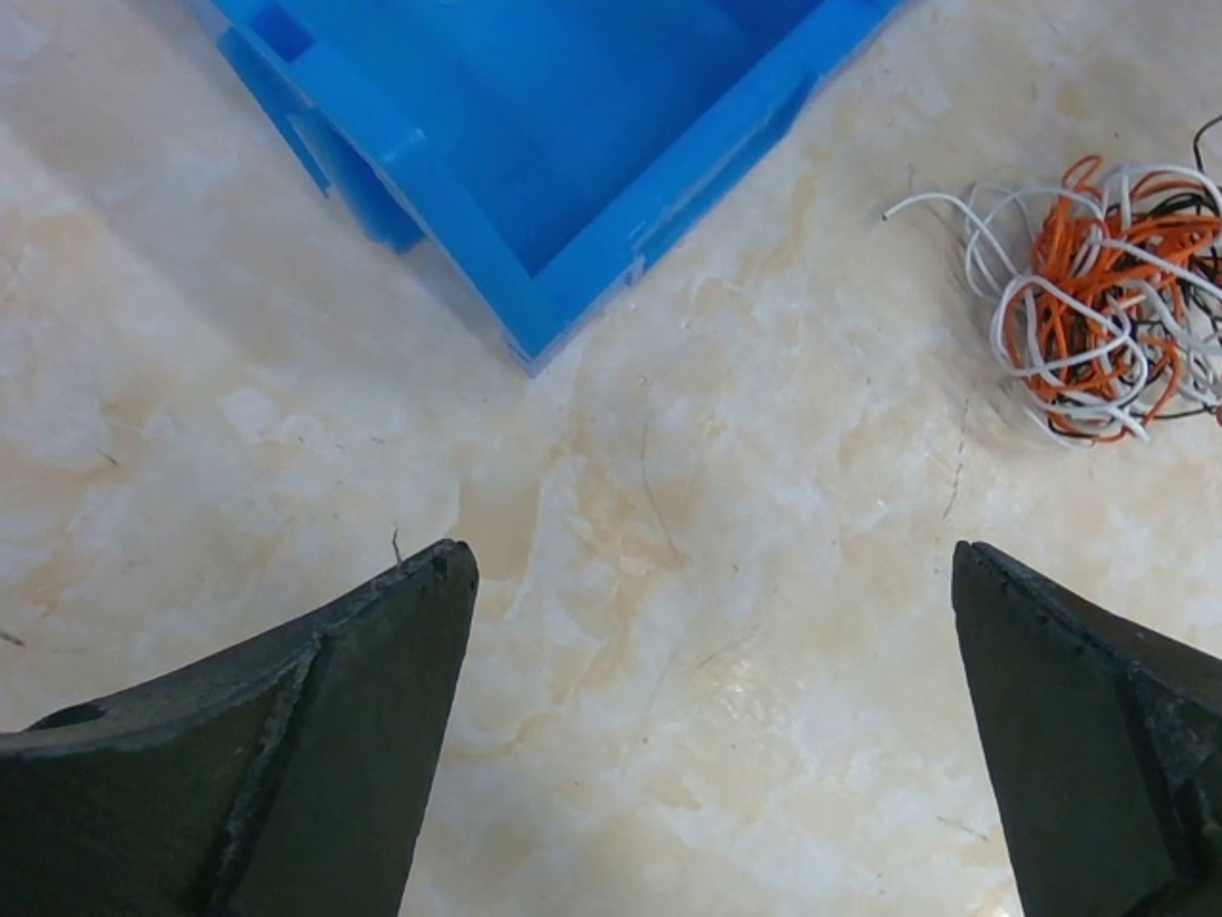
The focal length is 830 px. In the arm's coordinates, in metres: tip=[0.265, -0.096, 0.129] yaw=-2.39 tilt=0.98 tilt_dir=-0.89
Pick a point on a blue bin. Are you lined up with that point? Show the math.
Blue bin: pixel (526, 128)
Where the gripper would land if it went straight down: (668, 556)
Gap right in the image ~ -0.048 m
Gap up in the image ~ 0.137 m
Image right, in the arm's axes = (cos(yaw), sin(yaw)) = (cos(-2.39), sin(-2.39)) = (-0.731, -0.683)
Image up, in the arm's axes = (-sin(yaw), cos(yaw)) = (0.683, -0.731)
Move = gap right * image right + gap up * image up = -0.048 * (-0.731, -0.683) + 0.137 * (0.683, -0.731) = (0.129, -0.067) m
Goal = tip + move = (0.265, -0.096) + (0.129, -0.067) = (0.394, -0.163) m
Length of the move = sqrt(0.129**2 + (-0.067)**2) = 0.145 m
Lined up (within 0.02 m)? 0.145 >= 0.02, so no
